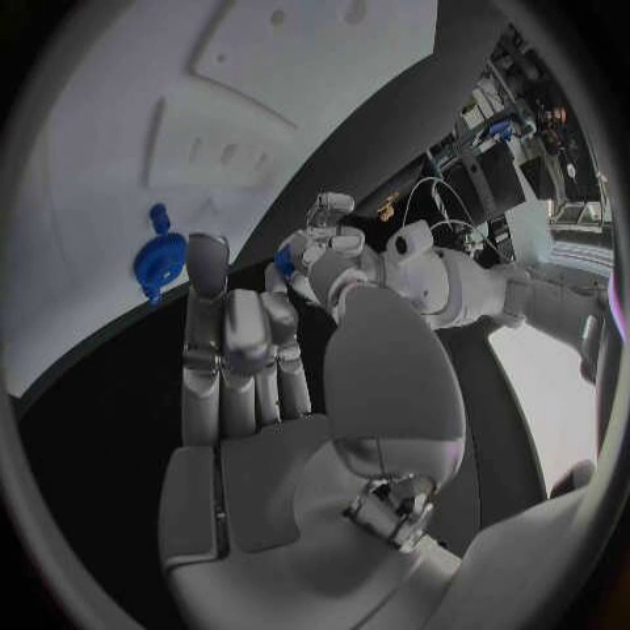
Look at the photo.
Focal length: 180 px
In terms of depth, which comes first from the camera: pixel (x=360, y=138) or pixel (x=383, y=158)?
Pixel (x=360, y=138).
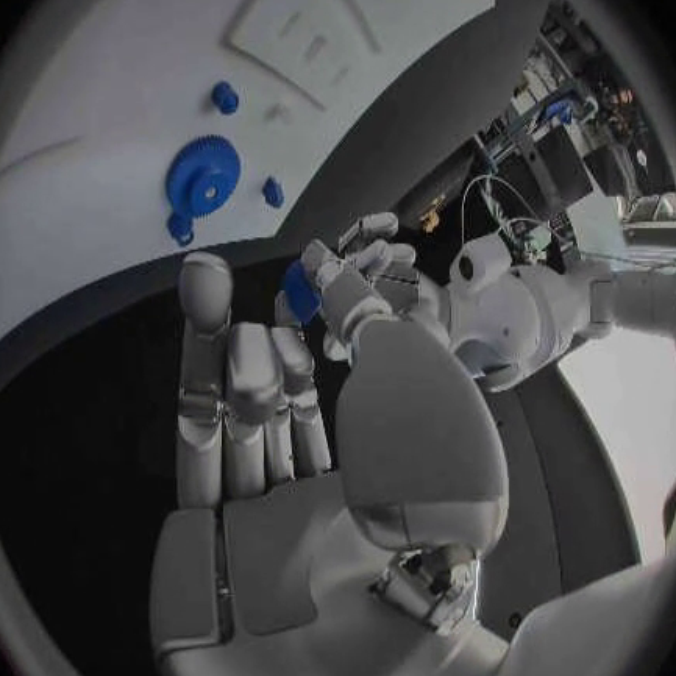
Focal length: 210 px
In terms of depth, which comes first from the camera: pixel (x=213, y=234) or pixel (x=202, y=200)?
Pixel (x=202, y=200).
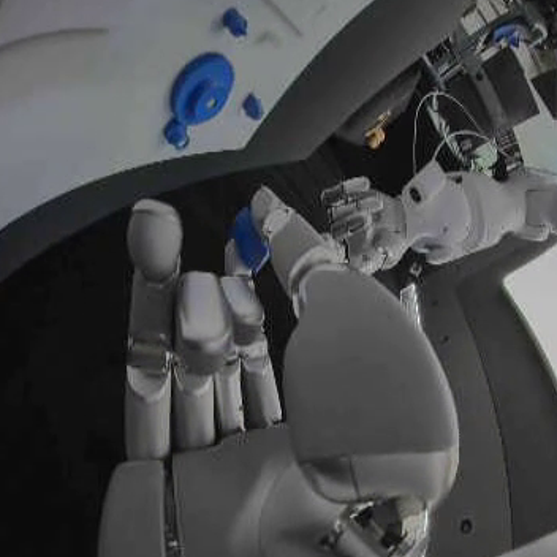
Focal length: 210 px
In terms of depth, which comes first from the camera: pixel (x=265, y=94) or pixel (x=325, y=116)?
Pixel (x=265, y=94).
